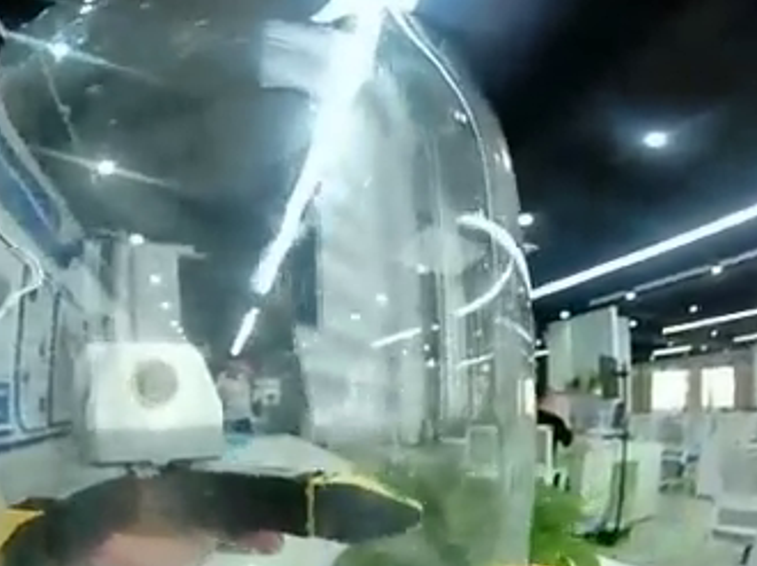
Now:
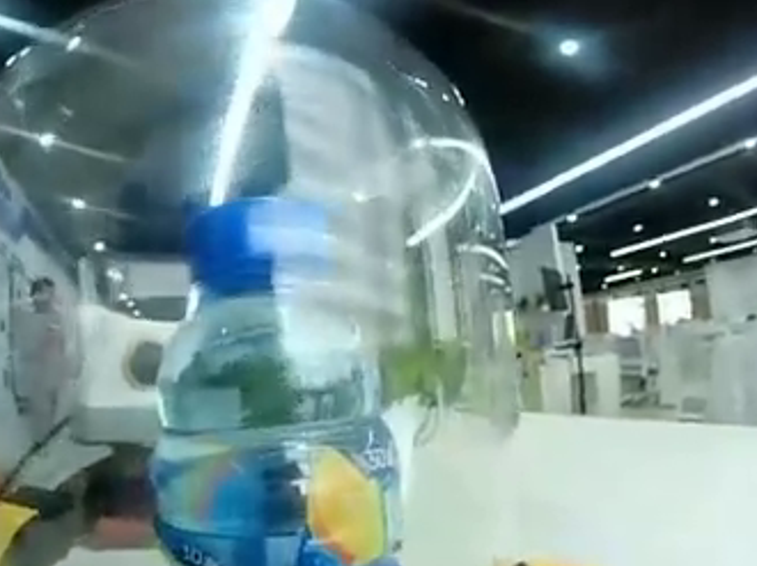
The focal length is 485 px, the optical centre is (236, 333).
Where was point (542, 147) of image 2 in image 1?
[611, 226]
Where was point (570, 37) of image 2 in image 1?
[656, 127]
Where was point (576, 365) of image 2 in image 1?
[621, 454]
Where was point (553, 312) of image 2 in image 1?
[605, 398]
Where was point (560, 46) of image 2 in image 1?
[646, 135]
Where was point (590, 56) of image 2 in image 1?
[672, 142]
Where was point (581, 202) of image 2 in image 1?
[641, 281]
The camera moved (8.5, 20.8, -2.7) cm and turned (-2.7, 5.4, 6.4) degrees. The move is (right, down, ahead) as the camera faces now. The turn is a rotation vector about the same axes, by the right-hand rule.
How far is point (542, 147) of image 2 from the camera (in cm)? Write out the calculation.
Same point in image 1: (611, 226)
Lens distortion: too large to triangulate
Depth by eye: about 305.7 cm
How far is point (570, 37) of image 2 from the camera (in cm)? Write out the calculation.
Same point in image 1: (656, 127)
Lens distortion: too large to triangulate
Depth by eye: about 191.6 cm
